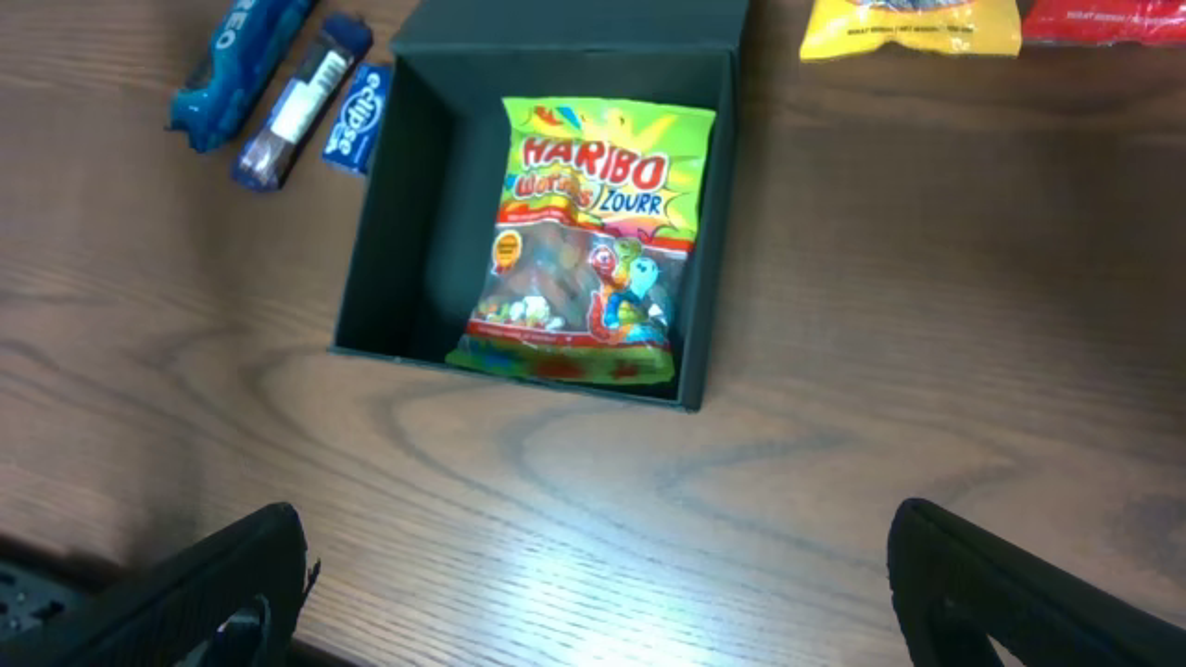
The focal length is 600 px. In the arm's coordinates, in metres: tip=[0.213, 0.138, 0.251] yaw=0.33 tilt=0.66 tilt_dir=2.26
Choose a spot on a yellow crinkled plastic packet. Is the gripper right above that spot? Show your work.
Yellow crinkled plastic packet: at (949, 26)
Where the gripper would land: (710, 471)
Offset right in the picture: about 0.138 m
Offset up in the picture: about 0.240 m
Picture right, in the arm's axes = (cos(yaw), sin(yaw)) = (cos(0.33), sin(0.33)) = (0.946, 0.324)
Picture up, in the arm's axes = (-sin(yaw), cos(yaw)) = (-0.324, 0.946)
Move = offset right * picture right + offset up * picture up = 0.138 * (0.946, 0.324) + 0.240 * (-0.324, 0.946) = (0.053, 0.272) m
Target = tip + move = (0.213, 0.138) + (0.053, 0.272) = (0.266, 0.410) m
Distance to move = sqrt(0.053^2 + 0.272^2) = 0.277 m
Lined up (within 0.02 m)? 0.277 >= 0.02, so no
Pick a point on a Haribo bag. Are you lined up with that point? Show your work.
Haribo bag: at (599, 212)
Where the gripper would land: (710, 471)
Offset right in the picture: about -0.060 m
Offset up in the picture: about 0.154 m
Picture right, in the arm's axes = (cos(yaw), sin(yaw)) = (cos(0.33), sin(0.33)) = (0.946, 0.324)
Picture up, in the arm's axes = (-sin(yaw), cos(yaw)) = (-0.324, 0.946)
Move = offset right * picture right + offset up * picture up = -0.060 * (0.946, 0.324) + 0.154 * (-0.324, 0.946) = (-0.107, 0.126) m
Target = tip + move = (0.213, 0.138) + (-0.107, 0.126) = (0.106, 0.264) m
Distance to move = sqrt((-0.107)^2 + 0.126^2) = 0.165 m
Lined up (within 0.02 m)? 0.165 >= 0.02, so no
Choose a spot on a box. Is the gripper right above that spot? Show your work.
Box: at (632, 49)
Where the gripper would land: (710, 471)
Offset right in the picture: about -0.027 m
Offset up in the picture: about 0.217 m
Picture right, in the arm's axes = (cos(yaw), sin(yaw)) = (cos(0.33), sin(0.33)) = (0.946, 0.324)
Picture up, in the arm's axes = (-sin(yaw), cos(yaw)) = (-0.324, 0.946)
Move = offset right * picture right + offset up * picture up = -0.027 * (0.946, 0.324) + 0.217 * (-0.324, 0.946) = (-0.096, 0.197) m
Target = tip + move = (0.213, 0.138) + (-0.096, 0.197) = (0.117, 0.335) m
Distance to move = sqrt((-0.096)^2 + 0.197^2) = 0.219 m
Lined up (within 0.02 m)? 0.219 >= 0.02, so no
